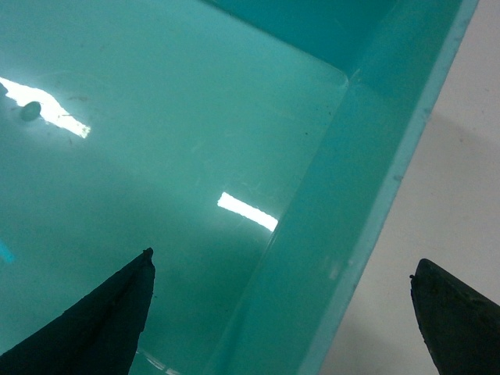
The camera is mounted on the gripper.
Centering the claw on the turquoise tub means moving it 2 cm left and 1 cm up.
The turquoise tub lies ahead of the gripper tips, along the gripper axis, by 9 cm.
